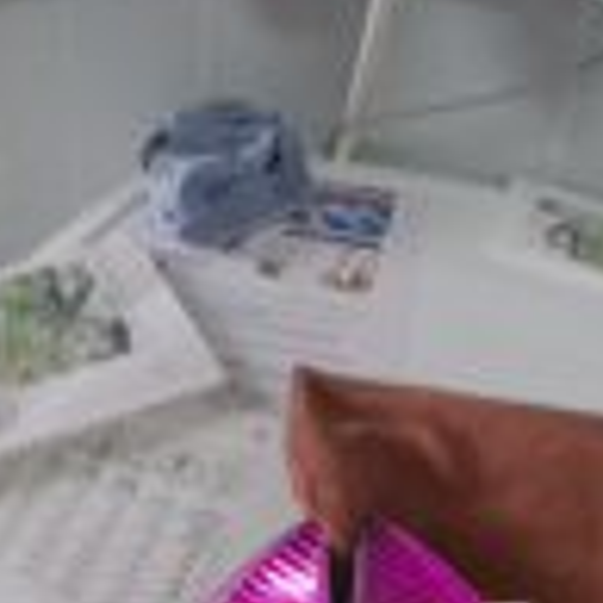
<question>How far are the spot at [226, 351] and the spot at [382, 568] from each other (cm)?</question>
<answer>19.7cm</answer>
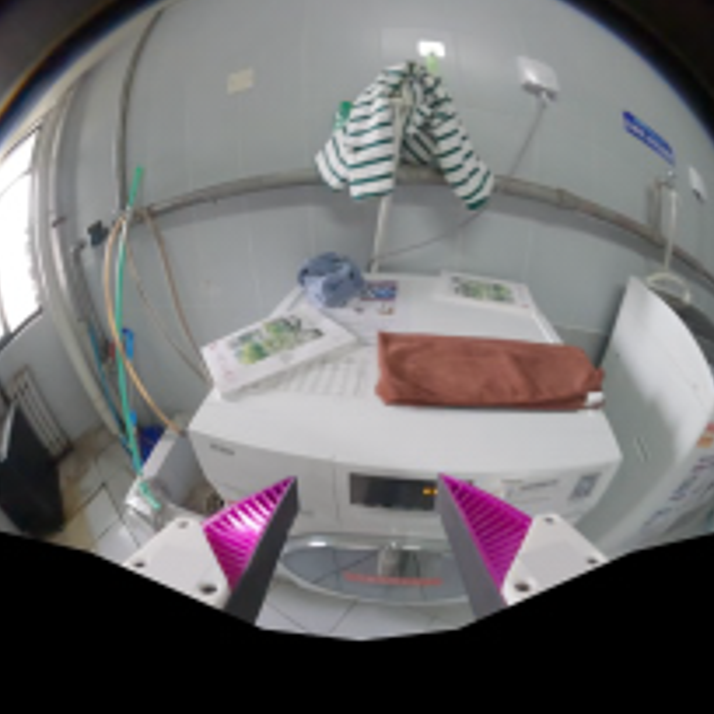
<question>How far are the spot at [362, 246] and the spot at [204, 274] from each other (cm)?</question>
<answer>51.3cm</answer>
